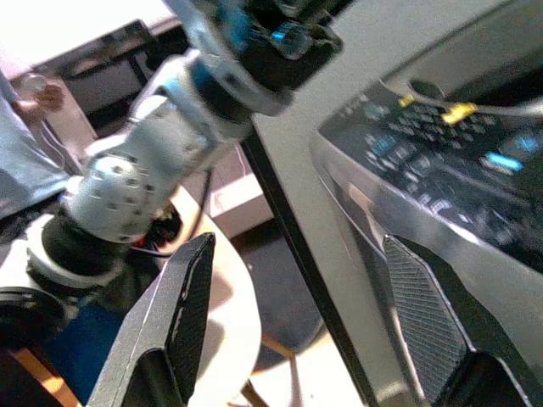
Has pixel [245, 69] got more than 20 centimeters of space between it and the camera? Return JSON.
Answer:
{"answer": false}
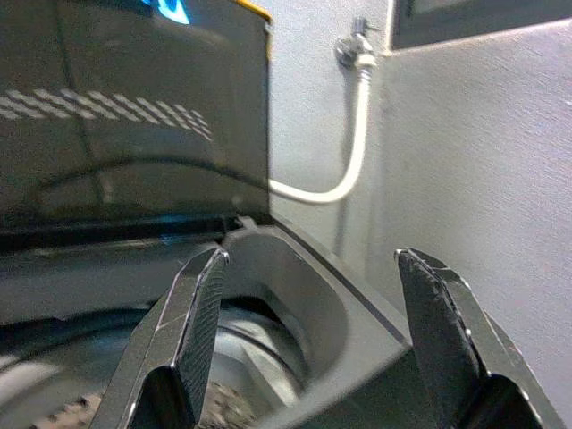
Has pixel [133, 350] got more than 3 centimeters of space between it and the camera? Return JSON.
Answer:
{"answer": true}
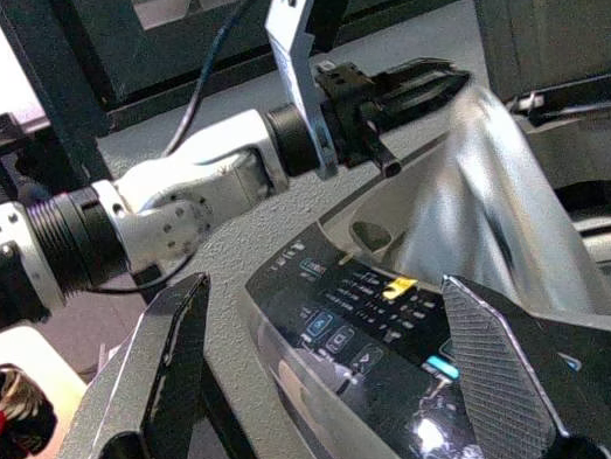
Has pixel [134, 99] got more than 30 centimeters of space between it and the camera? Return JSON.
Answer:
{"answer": true}
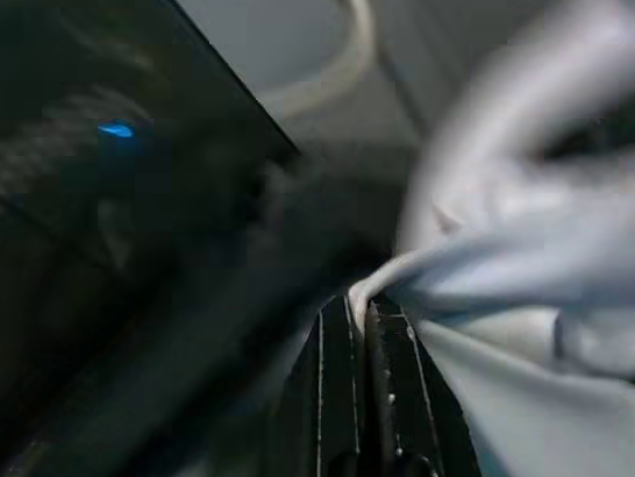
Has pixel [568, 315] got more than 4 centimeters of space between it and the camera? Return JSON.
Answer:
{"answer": true}
